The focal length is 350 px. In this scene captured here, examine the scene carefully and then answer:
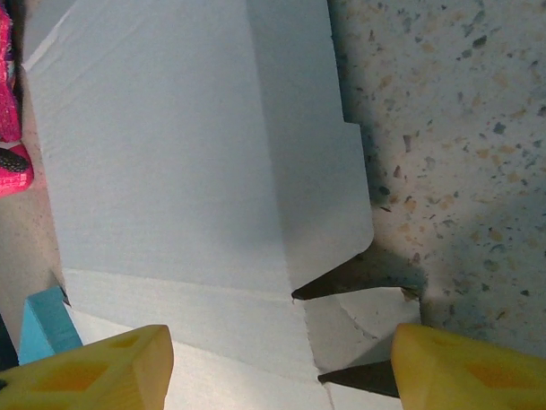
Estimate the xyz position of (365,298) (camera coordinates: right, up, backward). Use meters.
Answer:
(0.027, -0.027, -0.101)

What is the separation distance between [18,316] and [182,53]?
0.590 meters

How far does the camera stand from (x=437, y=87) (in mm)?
88

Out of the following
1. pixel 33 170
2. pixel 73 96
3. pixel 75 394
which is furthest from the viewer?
pixel 33 170

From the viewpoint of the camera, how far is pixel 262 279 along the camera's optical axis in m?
0.104

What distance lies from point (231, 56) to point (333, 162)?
0.041m

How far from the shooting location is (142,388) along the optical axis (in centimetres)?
7.5

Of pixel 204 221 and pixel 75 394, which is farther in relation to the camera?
pixel 204 221

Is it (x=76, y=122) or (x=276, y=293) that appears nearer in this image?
(x=276, y=293)

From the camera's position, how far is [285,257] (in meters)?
0.097

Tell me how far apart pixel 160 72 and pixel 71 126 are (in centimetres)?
9.9

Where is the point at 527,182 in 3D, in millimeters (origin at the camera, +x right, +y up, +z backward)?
(59, 5, -81)

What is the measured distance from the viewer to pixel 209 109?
0.106 m

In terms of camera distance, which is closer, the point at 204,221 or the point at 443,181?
the point at 443,181

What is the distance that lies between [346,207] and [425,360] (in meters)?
0.047

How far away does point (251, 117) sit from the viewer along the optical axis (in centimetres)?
9.5

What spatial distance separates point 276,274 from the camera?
0.330 ft

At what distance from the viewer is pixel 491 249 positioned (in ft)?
0.292

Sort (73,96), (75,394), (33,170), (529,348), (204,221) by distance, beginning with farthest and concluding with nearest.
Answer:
(33,170), (73,96), (204,221), (529,348), (75,394)

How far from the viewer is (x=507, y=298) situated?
0.090m

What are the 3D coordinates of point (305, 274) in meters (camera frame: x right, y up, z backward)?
(0.009, -0.020, -0.100)

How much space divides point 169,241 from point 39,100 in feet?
0.494

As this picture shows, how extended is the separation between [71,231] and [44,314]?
0.151 metres
